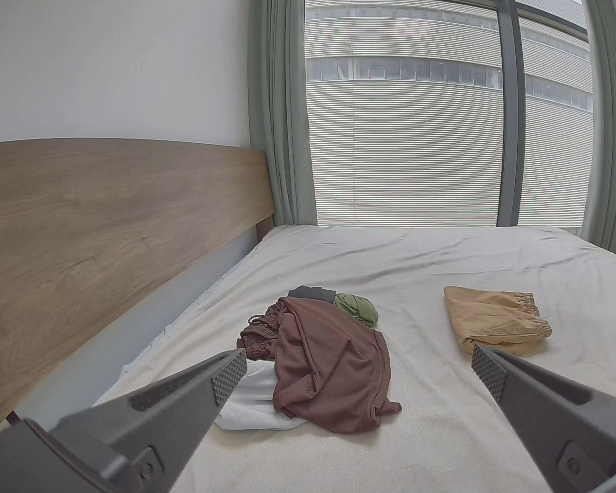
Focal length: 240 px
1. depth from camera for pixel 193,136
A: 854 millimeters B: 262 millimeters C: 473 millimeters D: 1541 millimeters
A: 854 millimeters
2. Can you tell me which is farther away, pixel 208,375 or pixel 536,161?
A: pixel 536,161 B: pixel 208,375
A: pixel 536,161
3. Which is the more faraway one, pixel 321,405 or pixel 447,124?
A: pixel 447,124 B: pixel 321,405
A: pixel 447,124
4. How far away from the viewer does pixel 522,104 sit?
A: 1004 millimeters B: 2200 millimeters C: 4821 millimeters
A: 1004 millimeters
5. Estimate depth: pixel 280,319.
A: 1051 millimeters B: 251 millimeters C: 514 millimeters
C: 514 millimeters
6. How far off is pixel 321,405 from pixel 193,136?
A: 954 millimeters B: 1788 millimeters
A: 954 millimeters
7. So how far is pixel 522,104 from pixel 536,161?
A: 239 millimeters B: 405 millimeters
B: 405 millimeters
